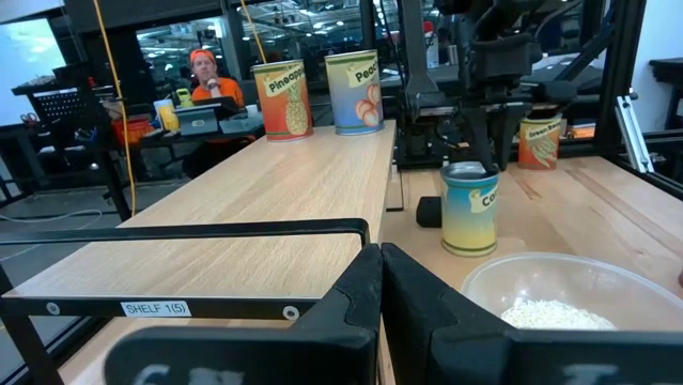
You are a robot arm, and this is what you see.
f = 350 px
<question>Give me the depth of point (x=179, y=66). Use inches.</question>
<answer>I'd say 133.1 inches.</answer>
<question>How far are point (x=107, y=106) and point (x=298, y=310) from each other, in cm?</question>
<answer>Roughly 226.7 centimeters.</answer>
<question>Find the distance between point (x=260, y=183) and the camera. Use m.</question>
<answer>I'd estimate 0.309 meters.</answer>
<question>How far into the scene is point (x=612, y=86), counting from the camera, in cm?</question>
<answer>Estimated at 62.1 centimeters.</answer>
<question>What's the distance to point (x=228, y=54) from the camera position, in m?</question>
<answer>Estimated at 3.353 meters.</answer>
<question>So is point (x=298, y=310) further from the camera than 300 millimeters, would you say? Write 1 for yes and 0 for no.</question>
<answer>0</answer>
